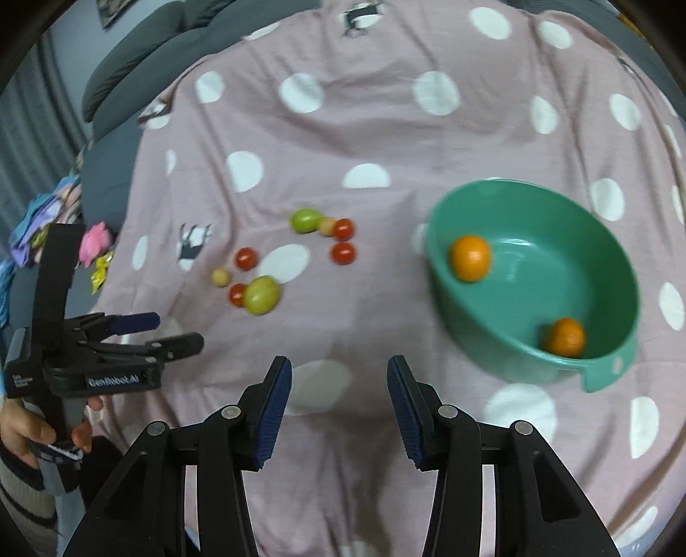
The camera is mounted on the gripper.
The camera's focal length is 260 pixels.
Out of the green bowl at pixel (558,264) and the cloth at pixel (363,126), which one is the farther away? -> It would be the cloth.
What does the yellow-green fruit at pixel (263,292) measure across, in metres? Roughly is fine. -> It measures about 0.04 m.
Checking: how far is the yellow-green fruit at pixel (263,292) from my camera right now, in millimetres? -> Its depth is about 270 mm.
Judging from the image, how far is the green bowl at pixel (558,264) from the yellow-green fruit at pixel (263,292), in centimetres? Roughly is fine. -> ~33 cm
